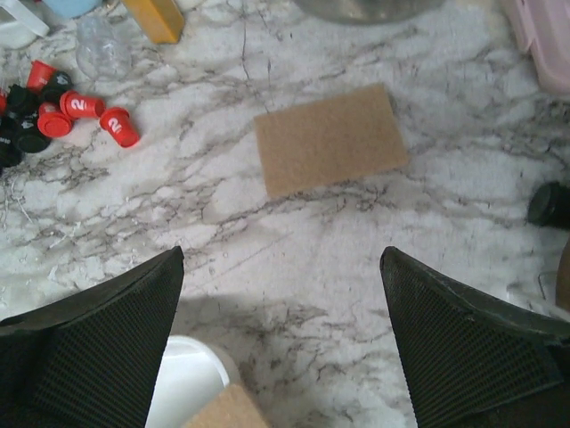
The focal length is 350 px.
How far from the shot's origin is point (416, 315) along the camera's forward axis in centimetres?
10.9

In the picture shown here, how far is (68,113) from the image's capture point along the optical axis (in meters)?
0.437

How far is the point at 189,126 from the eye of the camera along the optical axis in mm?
423

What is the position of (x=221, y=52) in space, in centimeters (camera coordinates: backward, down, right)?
(-44.7, -21.0, -8.4)

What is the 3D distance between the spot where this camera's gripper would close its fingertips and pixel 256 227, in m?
0.221

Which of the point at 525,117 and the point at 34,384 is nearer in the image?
the point at 34,384

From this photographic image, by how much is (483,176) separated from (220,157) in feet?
0.907

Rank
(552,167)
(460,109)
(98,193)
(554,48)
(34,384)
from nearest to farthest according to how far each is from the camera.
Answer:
(34,384) < (554,48) < (552,167) < (460,109) < (98,193)

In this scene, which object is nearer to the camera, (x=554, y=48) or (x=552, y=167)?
(x=554, y=48)

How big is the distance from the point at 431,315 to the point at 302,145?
296 millimetres

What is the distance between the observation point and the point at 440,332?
9.3cm

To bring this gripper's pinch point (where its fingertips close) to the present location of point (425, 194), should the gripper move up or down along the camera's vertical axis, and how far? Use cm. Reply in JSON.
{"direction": "up", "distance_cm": 3.9}

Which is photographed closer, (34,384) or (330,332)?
(34,384)

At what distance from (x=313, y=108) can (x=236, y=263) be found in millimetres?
190

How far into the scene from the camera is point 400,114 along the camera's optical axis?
1.227 feet

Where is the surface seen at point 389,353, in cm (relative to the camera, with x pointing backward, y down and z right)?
(-31.0, 12.2, 9.2)

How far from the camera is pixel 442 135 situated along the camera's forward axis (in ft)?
1.176

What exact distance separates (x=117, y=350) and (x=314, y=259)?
10.51 inches

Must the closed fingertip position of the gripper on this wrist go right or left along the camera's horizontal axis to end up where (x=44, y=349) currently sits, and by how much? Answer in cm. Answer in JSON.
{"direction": "left", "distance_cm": 3.9}

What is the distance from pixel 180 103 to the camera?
0.436m

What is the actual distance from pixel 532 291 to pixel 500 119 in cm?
17.0

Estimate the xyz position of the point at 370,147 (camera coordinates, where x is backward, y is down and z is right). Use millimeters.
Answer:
(-360, -70, 86)

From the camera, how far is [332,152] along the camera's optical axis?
367 millimetres

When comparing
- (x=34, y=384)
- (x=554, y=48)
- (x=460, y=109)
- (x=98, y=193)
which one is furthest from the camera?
(x=98, y=193)

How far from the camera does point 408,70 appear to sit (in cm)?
38.7

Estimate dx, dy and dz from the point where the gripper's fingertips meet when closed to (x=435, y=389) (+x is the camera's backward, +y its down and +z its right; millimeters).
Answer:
(54, 30, 47)

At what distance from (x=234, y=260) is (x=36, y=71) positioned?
38.4 centimetres
